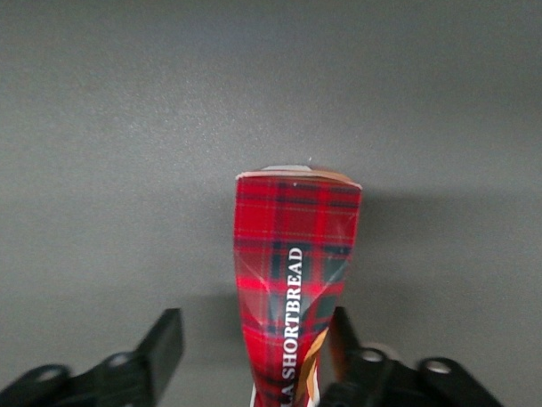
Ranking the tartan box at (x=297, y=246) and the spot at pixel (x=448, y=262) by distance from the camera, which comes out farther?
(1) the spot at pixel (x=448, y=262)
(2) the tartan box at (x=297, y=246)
1
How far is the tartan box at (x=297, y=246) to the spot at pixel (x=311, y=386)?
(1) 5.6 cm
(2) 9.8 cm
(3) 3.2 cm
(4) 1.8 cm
1
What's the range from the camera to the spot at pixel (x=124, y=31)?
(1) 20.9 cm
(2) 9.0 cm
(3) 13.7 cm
1
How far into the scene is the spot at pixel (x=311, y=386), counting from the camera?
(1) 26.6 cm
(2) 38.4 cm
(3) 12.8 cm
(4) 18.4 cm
3
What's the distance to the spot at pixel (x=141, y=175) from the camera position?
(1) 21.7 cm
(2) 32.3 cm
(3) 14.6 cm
1
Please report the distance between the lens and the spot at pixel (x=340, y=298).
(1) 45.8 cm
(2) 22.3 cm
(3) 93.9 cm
2
